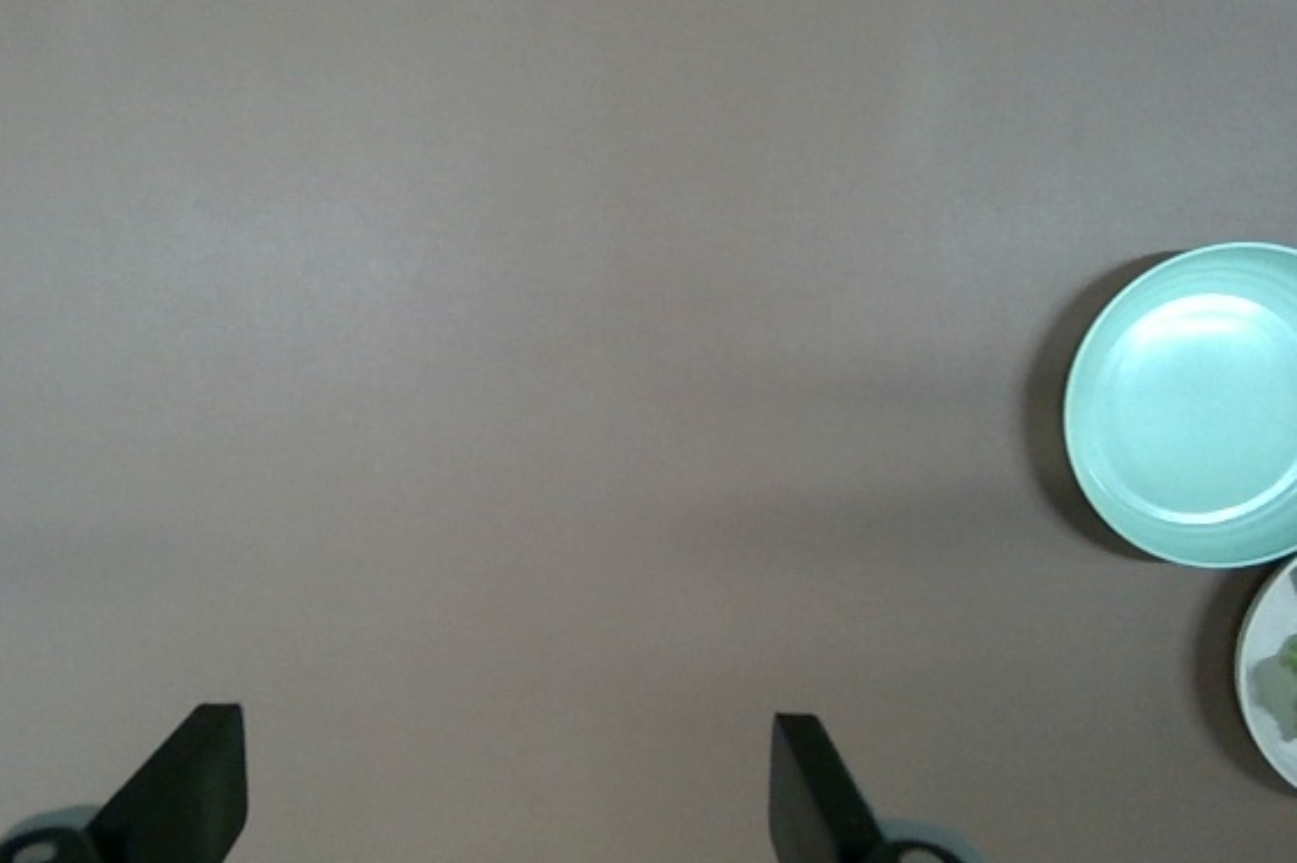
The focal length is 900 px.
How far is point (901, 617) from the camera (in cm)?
58.2
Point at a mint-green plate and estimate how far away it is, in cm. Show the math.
Pixel: (1182, 386)
Edges: (1180, 254), (1180, 561)
Size in pixels = 561 − 254 = 307 px
Real size ≈ 19.0 cm
Distance = focal length × real size / size in pixels = 900 × 19.0 / 307 = 55.7 cm
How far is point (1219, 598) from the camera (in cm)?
57.6
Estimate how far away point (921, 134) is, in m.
0.548
